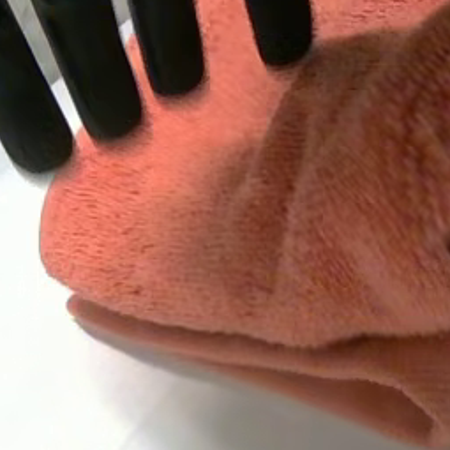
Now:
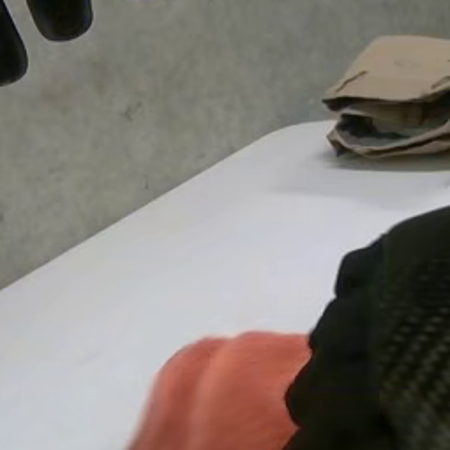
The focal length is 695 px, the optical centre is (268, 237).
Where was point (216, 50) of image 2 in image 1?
out of view
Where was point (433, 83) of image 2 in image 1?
out of view
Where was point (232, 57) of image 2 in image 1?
out of view
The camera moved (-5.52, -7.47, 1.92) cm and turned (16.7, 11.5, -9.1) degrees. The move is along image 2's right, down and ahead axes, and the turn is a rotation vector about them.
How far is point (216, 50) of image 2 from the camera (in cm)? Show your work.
In image 1: out of view, so can't triangulate
Depth by eye ≈ 90.4 cm
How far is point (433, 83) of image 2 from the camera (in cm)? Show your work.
In image 1: out of view, so can't triangulate
Depth by eye ≈ 59.5 cm
